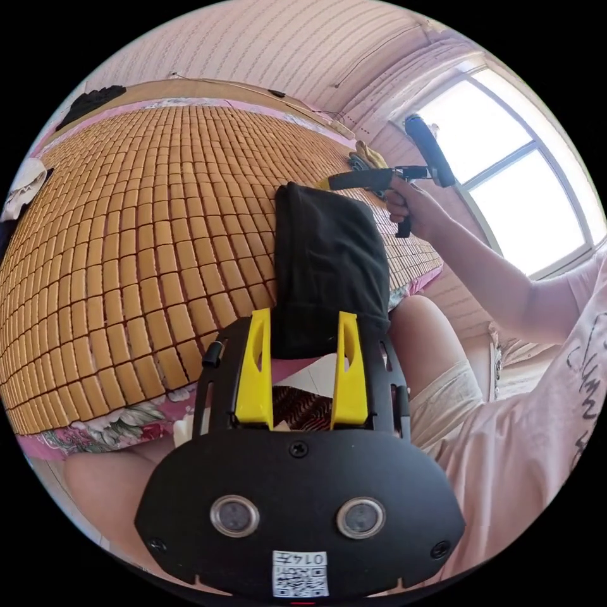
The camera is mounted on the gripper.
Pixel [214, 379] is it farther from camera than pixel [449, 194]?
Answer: No
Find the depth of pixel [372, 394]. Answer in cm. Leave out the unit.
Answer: 6.8
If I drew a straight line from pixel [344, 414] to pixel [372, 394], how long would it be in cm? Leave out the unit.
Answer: 1.6
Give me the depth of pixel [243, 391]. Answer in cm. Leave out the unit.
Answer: 6.9
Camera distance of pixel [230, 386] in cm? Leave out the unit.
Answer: 6.9
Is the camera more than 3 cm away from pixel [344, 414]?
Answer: Yes
